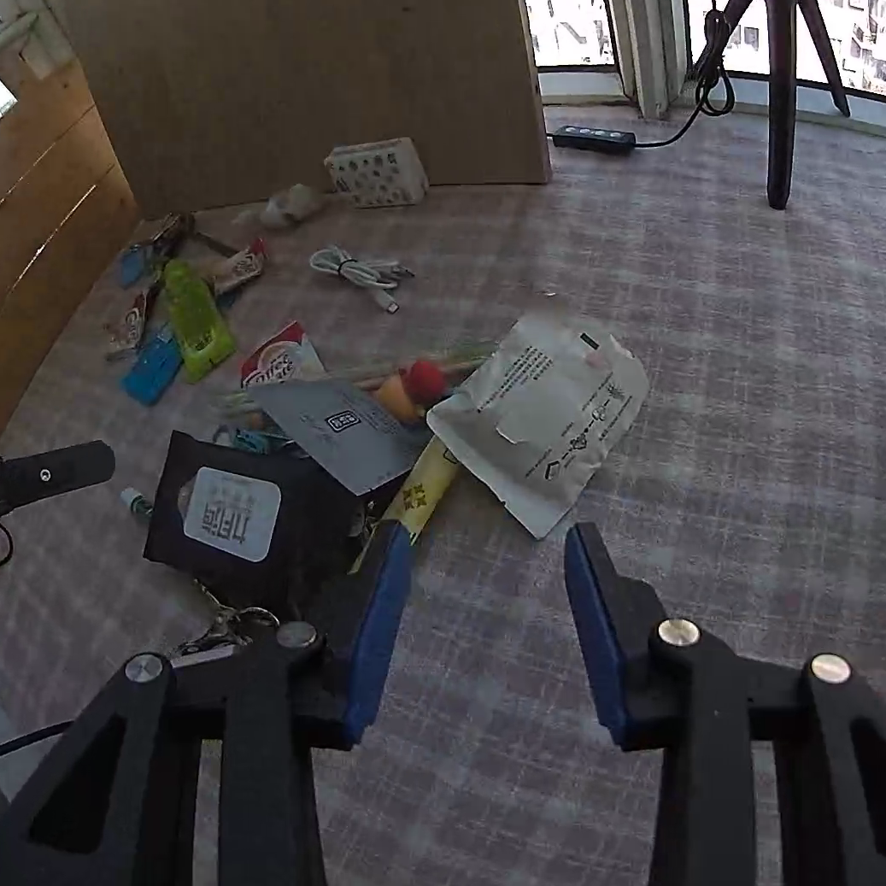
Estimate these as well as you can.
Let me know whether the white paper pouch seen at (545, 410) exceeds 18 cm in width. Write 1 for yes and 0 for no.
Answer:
0
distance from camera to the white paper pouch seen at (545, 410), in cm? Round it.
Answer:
23 cm.
